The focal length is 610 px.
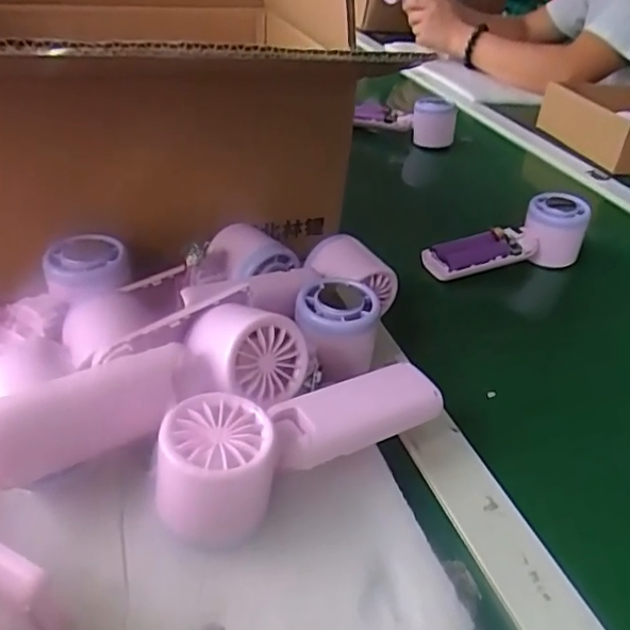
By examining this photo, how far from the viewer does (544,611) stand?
0.979ft

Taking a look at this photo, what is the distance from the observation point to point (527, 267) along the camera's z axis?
583mm

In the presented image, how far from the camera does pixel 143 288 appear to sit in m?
0.411

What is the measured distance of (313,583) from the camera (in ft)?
0.939

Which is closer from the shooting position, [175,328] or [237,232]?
[175,328]

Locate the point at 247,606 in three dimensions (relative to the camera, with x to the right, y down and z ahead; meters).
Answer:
(-0.031, 0.132, 0.276)

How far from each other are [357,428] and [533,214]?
13.97 inches

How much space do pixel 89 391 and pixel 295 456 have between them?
10.5 cm

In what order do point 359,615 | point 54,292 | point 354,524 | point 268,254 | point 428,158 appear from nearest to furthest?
point 359,615, point 354,524, point 54,292, point 268,254, point 428,158

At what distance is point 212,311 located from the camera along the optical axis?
0.355m

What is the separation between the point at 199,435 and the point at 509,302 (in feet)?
1.386

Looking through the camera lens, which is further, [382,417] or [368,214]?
[368,214]

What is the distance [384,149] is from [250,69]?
1.613ft

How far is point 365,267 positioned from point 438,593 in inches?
8.88

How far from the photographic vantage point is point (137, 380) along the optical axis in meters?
0.298

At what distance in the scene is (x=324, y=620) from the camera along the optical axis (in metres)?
0.273

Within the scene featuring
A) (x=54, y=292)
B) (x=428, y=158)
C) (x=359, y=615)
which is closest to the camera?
(x=359, y=615)

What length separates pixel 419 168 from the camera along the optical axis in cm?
84.6

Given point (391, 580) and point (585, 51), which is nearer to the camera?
point (391, 580)

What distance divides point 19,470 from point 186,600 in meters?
0.096

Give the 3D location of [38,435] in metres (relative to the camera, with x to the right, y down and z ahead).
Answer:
(-0.127, 0.056, 0.280)

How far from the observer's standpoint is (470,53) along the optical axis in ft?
3.805

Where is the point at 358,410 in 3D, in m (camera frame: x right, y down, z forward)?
(0.024, 0.052, 0.334)
